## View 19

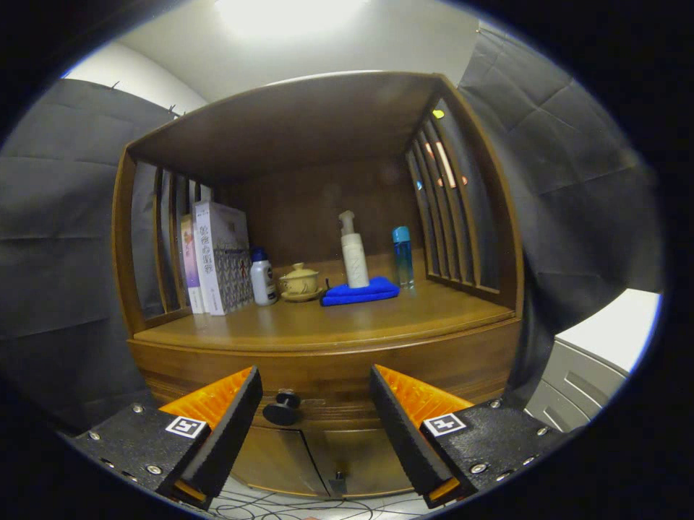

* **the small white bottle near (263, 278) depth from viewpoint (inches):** 17.8
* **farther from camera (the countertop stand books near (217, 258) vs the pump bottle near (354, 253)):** pump bottle
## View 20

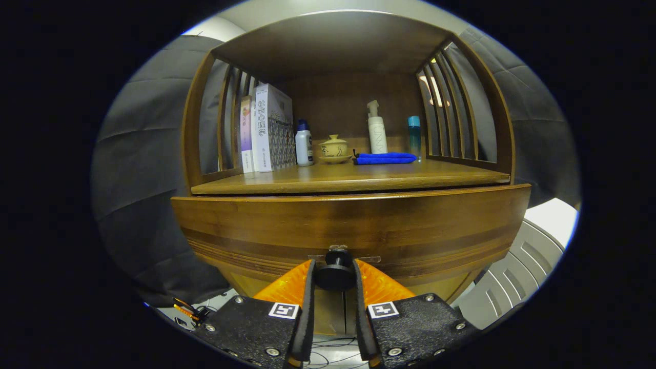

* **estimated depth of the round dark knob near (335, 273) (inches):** 5.0
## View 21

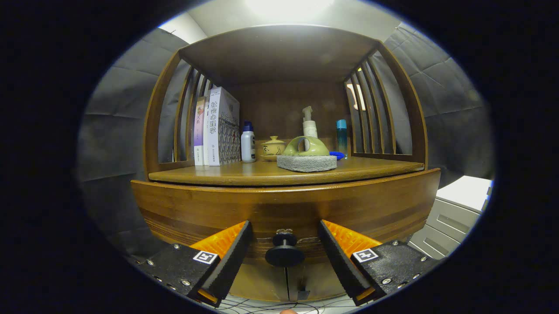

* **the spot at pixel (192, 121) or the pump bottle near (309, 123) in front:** spot at pixel (192, 121)
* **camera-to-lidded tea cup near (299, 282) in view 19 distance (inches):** 18.0
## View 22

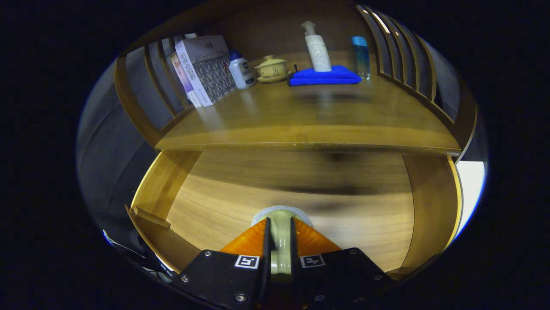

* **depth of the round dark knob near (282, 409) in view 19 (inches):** 7.1
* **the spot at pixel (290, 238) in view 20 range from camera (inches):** 6.8
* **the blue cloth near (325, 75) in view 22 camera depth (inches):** 8.2
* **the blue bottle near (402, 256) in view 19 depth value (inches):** 19.0
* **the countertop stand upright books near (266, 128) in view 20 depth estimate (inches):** 12.8
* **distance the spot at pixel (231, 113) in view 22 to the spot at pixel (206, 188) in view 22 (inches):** 6.9
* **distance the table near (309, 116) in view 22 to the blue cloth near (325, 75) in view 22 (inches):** 6.0
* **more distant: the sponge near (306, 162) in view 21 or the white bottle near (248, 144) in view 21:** white bottle
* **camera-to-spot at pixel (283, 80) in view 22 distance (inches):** 11.1
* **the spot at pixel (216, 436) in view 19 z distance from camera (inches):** 2.1
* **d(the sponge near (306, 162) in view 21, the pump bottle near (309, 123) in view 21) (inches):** 11.6
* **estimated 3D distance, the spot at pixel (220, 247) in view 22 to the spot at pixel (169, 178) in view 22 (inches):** 8.4
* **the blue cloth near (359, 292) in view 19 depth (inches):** 16.1
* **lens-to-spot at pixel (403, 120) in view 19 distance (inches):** 14.4
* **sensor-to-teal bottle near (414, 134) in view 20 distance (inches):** 15.4
